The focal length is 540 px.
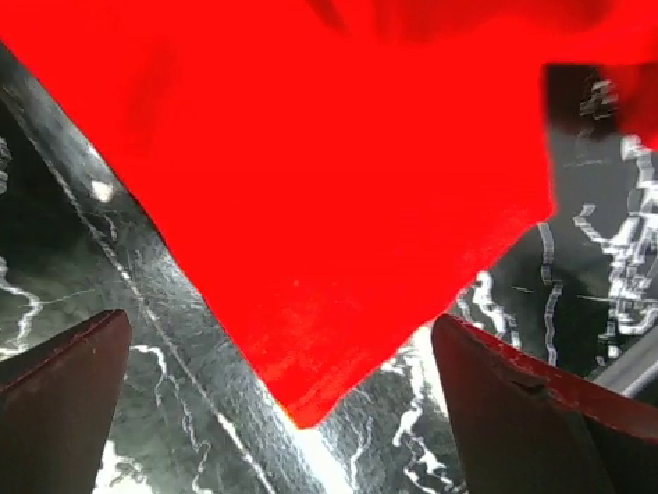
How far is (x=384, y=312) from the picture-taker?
0.24m

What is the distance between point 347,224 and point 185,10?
97 millimetres

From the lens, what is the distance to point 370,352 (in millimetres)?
242

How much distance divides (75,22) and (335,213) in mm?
110

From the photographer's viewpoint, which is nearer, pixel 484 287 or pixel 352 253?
pixel 352 253

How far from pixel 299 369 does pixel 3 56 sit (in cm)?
15.3

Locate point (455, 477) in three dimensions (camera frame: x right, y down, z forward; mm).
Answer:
(73, 133, 314)

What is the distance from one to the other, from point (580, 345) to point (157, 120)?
0.28 m

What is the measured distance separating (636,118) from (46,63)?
25.4 cm

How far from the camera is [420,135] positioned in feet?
0.72

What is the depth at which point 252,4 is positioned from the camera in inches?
6.66

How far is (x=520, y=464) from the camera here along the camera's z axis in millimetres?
98

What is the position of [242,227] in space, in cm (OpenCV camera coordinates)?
(-3.1, -0.7, 19.1)

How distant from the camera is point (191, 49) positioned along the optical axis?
0.16 m

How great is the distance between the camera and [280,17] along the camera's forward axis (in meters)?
0.17

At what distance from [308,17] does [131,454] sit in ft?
0.56

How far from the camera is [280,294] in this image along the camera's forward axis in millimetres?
209

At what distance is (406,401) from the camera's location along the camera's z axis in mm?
270

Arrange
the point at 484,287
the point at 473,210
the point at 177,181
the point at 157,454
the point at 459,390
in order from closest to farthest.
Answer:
1. the point at 459,390
2. the point at 177,181
3. the point at 157,454
4. the point at 473,210
5. the point at 484,287

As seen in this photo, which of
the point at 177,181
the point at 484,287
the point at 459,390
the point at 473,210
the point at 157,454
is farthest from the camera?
the point at 484,287

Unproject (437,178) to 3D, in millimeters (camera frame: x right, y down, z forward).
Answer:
(45, -28, 231)

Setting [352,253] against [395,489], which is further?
[395,489]

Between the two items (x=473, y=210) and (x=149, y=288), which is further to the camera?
(x=473, y=210)
